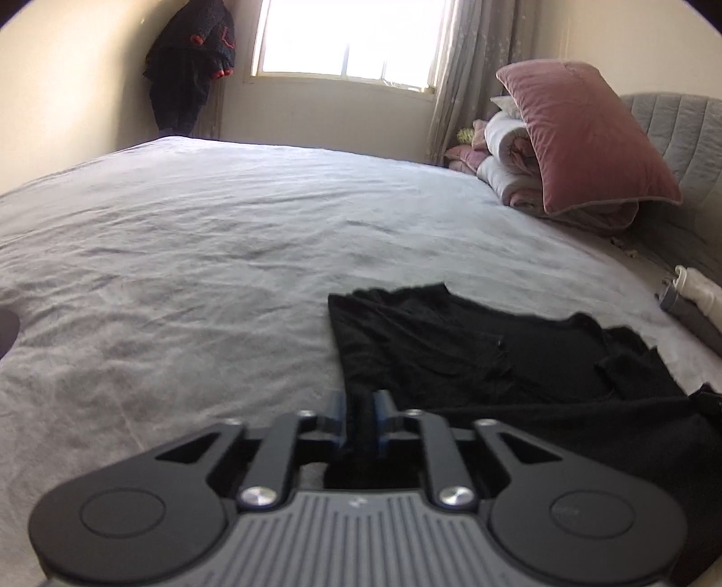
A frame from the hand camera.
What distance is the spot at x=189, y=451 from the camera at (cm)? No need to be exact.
It's about 8 centimeters away.
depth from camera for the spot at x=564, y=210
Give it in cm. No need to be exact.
Estimated at 71 centimeters.
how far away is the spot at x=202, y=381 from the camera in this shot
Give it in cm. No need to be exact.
It's 17 centimeters away.
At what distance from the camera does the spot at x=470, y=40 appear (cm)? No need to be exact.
I'd say 163 centimeters.
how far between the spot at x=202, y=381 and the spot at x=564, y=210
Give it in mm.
About 864 millimeters apart.
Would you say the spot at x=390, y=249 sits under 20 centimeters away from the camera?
No
